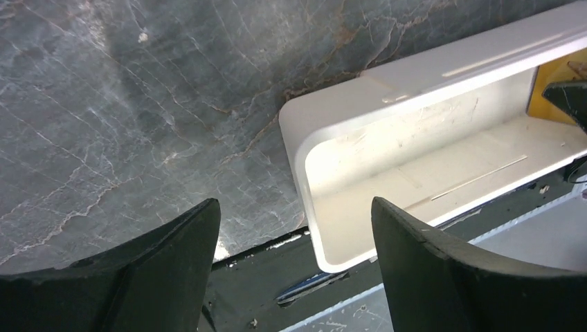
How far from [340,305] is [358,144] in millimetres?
190

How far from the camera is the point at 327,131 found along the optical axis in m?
0.126

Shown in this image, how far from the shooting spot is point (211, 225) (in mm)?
135

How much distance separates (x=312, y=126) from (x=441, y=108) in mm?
138

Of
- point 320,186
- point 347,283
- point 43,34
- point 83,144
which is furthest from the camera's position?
point 347,283

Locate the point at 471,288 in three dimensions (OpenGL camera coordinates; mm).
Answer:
(37, -26, -63)

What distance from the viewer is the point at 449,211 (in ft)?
0.635

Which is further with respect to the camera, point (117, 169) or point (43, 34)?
point (117, 169)

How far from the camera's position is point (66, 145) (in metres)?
0.151

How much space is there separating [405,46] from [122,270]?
19.4 cm

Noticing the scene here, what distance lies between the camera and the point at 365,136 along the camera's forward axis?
212 millimetres

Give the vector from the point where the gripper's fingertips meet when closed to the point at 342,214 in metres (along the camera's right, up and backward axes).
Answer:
(0.033, -0.015, -0.059)

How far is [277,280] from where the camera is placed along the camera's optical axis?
10.21 inches

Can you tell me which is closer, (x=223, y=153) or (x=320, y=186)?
(x=223, y=153)

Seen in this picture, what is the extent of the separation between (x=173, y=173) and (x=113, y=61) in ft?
0.223

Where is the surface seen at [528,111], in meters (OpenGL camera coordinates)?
(0.201, 0.048, -0.258)

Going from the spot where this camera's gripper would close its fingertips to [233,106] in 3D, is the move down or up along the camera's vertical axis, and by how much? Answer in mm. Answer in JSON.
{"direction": "up", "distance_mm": 53}

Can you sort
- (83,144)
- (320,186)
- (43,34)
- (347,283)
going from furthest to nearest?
(347,283), (320,186), (83,144), (43,34)

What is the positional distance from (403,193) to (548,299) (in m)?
0.170

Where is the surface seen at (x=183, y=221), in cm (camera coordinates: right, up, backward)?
(-4.1, -2.0, -10.8)

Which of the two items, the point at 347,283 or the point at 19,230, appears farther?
the point at 347,283

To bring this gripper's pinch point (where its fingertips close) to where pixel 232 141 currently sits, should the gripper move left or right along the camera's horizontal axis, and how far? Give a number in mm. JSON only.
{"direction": "left", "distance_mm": 38}

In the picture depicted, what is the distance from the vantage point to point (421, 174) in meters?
0.224

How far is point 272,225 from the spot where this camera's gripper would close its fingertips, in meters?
0.085

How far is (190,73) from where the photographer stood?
0.155 metres

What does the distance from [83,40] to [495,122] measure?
0.953ft

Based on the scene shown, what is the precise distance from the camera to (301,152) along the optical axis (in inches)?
4.96
